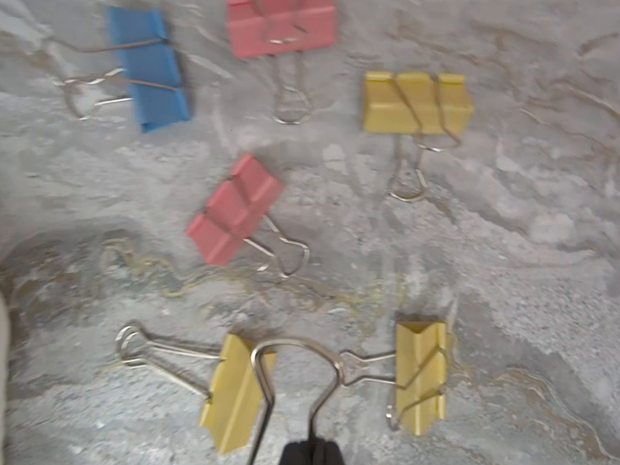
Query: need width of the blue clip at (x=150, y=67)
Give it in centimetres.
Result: 2.5cm
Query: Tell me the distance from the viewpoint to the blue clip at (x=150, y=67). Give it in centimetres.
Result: 19.1cm
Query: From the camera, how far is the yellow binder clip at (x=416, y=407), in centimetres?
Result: 20.1cm
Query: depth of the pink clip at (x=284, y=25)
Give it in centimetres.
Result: 18.7cm
